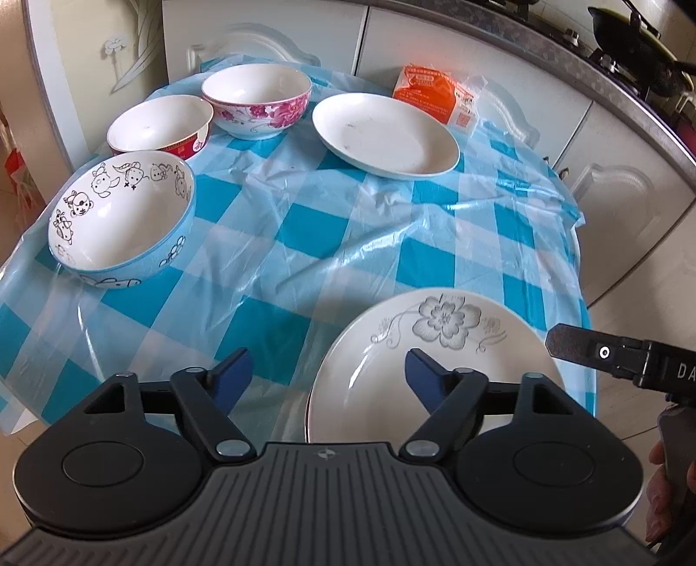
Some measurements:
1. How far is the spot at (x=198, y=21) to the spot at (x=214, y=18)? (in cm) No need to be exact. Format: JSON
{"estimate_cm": 4}
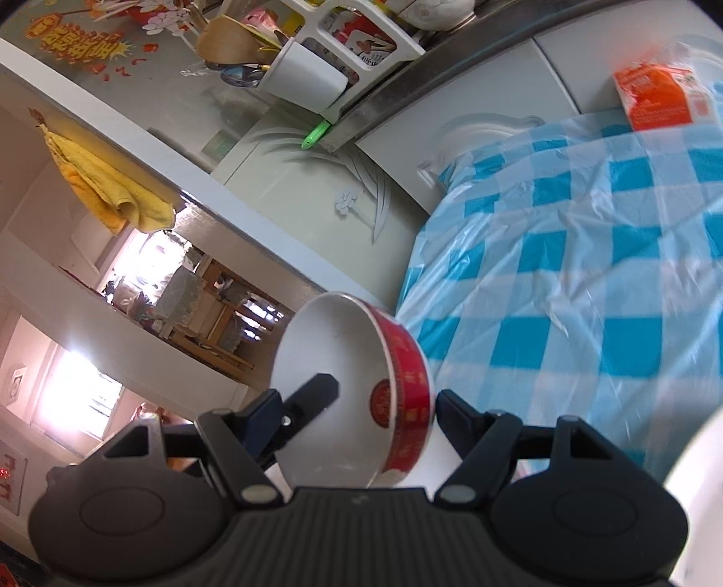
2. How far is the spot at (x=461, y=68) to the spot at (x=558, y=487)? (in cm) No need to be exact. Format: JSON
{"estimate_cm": 51}
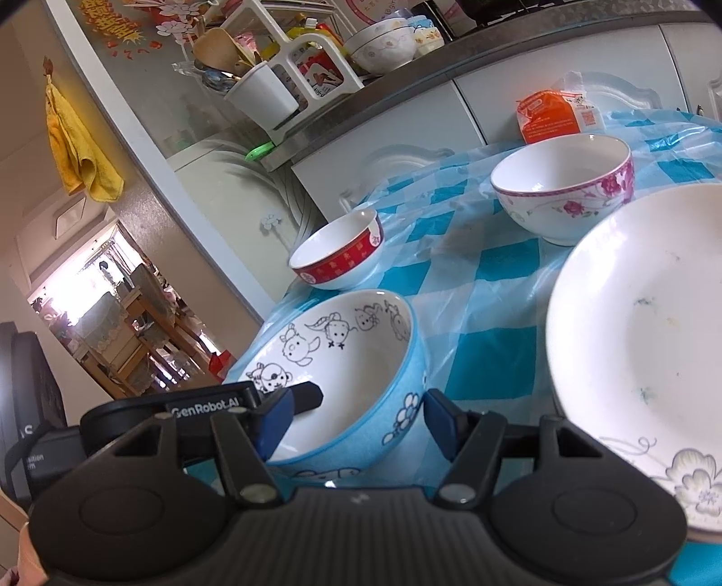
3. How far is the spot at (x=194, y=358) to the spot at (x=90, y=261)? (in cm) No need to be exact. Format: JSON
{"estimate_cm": 242}
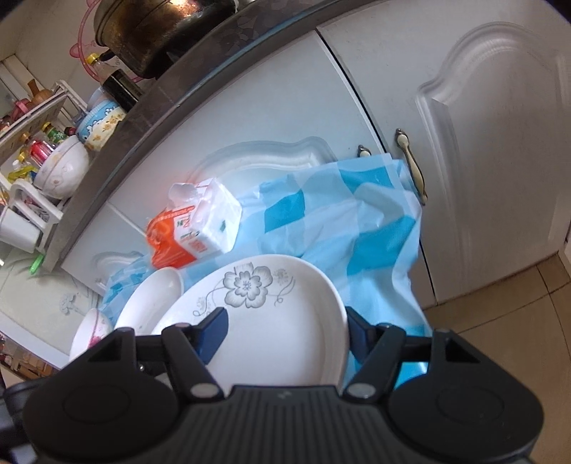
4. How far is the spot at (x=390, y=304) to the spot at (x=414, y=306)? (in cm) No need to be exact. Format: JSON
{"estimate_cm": 2}
